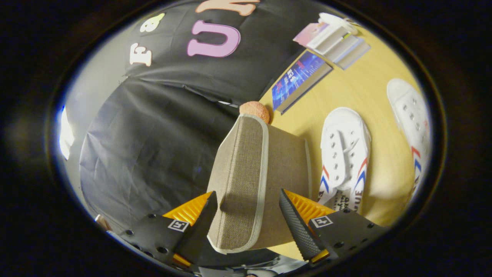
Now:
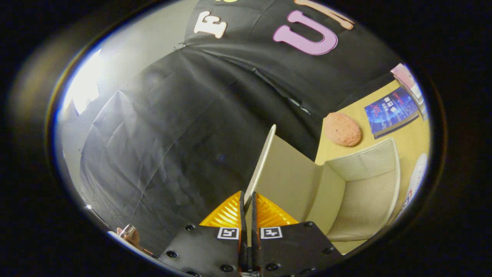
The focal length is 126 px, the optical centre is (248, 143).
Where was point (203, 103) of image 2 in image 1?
[148, 127]
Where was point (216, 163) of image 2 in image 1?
[167, 172]
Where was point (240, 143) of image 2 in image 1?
[181, 151]
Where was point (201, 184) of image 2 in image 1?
[162, 191]
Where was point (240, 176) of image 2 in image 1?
[189, 178]
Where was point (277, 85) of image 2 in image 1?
[204, 94]
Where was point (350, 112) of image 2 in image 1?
[269, 98]
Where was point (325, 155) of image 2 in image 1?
hidden
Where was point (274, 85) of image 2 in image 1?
[202, 94]
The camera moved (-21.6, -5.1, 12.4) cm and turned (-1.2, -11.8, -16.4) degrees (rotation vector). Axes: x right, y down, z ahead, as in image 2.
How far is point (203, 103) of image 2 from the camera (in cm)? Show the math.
Match in image 1: (148, 127)
Lens distortion: too large to triangulate
Depth ≈ 63.5 cm
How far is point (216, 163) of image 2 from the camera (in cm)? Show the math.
Match in image 1: (167, 172)
Lens distortion: too large to triangulate
Depth ≈ 56.9 cm
